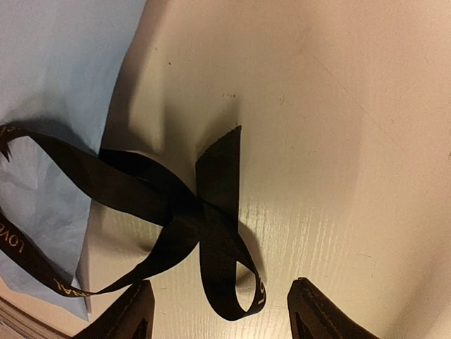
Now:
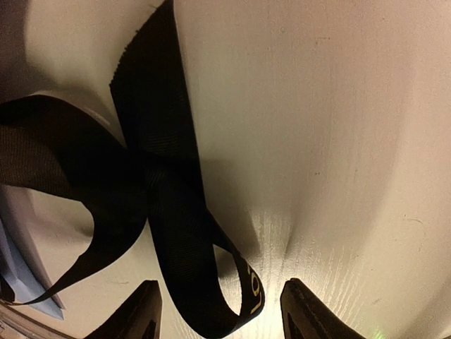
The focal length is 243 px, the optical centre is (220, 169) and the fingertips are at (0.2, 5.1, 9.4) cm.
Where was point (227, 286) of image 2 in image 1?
[239, 294]
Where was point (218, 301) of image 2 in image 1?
[233, 299]
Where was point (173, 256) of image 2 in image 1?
[211, 268]
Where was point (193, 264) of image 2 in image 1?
[222, 274]
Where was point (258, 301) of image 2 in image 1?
[263, 297]
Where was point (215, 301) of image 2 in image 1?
[231, 298]
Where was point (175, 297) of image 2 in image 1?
[207, 290]
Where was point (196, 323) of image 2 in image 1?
[219, 309]
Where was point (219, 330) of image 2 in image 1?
[233, 316]
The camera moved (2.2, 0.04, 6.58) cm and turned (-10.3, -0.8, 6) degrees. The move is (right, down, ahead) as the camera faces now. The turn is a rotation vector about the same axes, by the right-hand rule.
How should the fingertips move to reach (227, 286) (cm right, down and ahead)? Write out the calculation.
Match in image 1: (239, 294)
Lens distortion: too large to triangulate
Depth by eye ≈ 11.3 cm
Right of the camera ≈ 0.3 cm
Down from the camera ≈ 5.8 cm
From the fingertips = (right, down, depth) − fingertips = (0.3, 5.8, 11.3) − (0.2, 5.1, 9.4) = (0.1, 0.7, 1.9) cm
If I closed now, would that point be between the fingertips? maybe
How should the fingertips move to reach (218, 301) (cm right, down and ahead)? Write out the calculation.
Match in image 1: (233, 299)
Lens distortion: too large to triangulate
Depth by eye ≈ 10.4 cm
Right of the camera ≈ -0.1 cm
Down from the camera ≈ 6.3 cm
From the fingertips = (right, down, depth) − fingertips = (-0.1, 6.3, 10.4) − (0.2, 5.1, 9.4) = (-0.3, 1.2, 1.0) cm
If I closed now, would that point be between the fingertips? maybe
